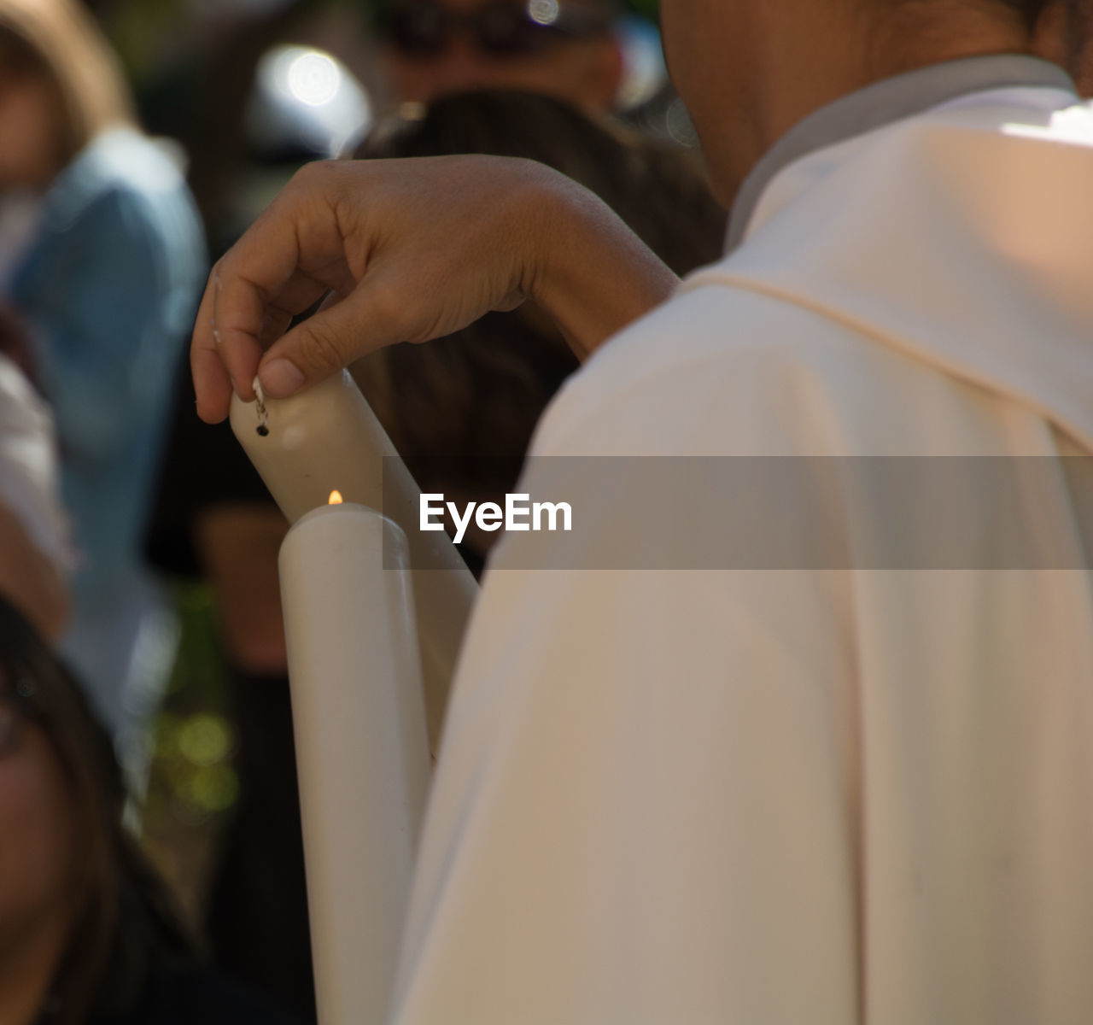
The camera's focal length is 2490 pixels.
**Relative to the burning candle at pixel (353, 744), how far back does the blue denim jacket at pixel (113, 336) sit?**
146.5 cm

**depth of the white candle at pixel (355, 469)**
100.7 cm

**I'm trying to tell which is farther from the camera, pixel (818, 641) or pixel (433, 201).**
pixel (433, 201)

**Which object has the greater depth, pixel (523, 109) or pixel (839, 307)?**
pixel (523, 109)

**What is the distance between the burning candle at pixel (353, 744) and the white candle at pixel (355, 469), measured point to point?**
12.2 cm

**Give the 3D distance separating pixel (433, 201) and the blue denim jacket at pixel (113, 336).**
144.3 cm

